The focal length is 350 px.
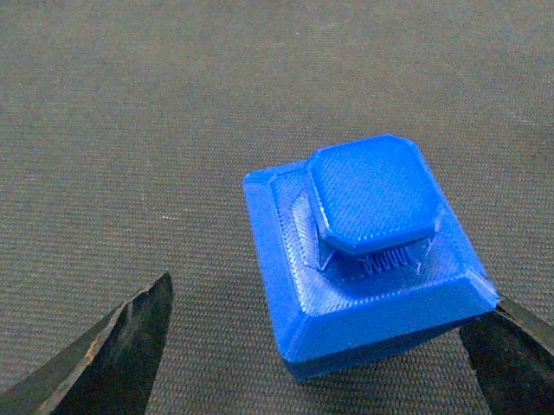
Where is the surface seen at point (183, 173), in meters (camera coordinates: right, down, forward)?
(-0.053, -0.022, 0.183)

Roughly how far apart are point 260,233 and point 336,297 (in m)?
0.024

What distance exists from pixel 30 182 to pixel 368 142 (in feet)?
0.618

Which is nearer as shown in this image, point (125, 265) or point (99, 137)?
point (125, 265)

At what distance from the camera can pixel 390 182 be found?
0.069 meters

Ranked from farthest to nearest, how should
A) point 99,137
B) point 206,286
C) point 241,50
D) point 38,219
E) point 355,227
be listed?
point 241,50 > point 99,137 > point 38,219 > point 206,286 > point 355,227

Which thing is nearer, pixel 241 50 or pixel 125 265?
pixel 125 265

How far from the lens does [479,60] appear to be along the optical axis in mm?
219

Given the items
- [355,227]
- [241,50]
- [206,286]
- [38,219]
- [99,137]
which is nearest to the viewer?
[355,227]

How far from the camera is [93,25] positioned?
26.4cm

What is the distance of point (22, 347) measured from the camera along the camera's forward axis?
0.464 feet

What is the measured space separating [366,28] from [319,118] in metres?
0.096

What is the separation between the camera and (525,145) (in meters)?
0.182

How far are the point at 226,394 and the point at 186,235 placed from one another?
0.234 feet

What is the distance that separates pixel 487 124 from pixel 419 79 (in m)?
0.049

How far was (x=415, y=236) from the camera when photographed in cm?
6.4

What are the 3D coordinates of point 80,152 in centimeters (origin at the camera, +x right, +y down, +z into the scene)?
(-11.4, -3.6, 19.5)

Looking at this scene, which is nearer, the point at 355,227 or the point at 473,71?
the point at 355,227

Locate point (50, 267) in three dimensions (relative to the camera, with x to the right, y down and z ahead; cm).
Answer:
(-10.7, 2.4, 15.9)

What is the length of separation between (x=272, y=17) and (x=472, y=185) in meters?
0.186

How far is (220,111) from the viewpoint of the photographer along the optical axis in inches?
8.13

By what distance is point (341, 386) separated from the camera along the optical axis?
126mm

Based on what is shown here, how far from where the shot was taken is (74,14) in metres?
0.272
